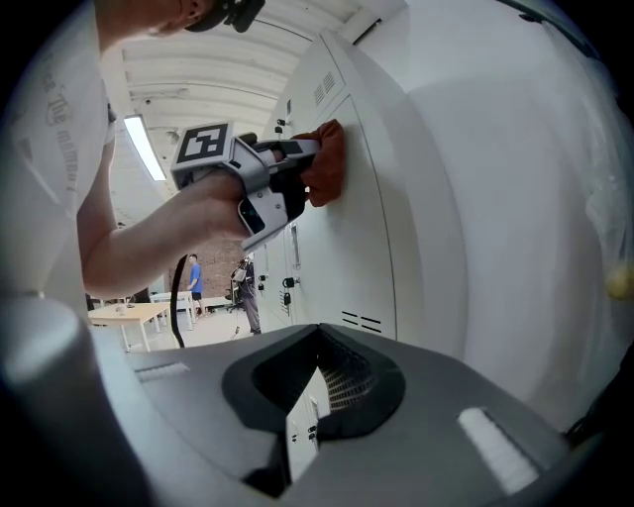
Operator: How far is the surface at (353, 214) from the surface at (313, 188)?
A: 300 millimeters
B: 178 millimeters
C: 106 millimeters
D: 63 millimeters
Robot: D: 63 millimeters
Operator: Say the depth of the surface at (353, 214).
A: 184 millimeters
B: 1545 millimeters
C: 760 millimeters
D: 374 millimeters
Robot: A: 184 millimeters
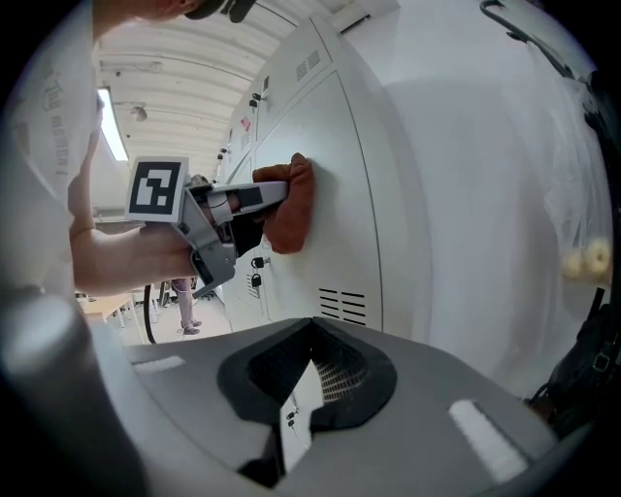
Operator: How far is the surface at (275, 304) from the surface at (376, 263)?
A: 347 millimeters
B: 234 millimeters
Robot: B: 234 millimeters
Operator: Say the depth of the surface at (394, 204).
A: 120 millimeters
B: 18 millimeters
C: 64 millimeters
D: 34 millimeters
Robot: A: 120 millimeters
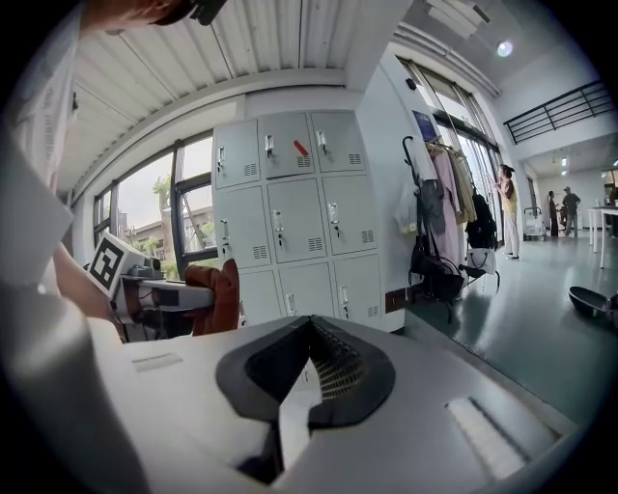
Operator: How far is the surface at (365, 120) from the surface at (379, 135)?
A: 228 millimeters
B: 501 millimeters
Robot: A: 228 millimeters
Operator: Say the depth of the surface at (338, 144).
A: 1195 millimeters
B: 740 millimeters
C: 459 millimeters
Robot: B: 740 millimeters
